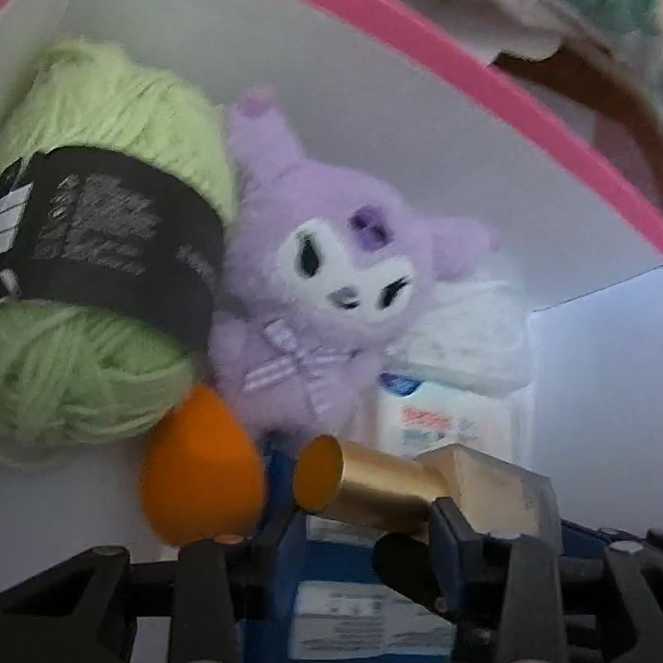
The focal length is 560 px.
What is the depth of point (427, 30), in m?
0.142
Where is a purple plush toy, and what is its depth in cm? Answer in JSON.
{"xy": [331, 265], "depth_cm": 15.9}
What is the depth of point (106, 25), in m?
0.130
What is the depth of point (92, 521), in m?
0.153
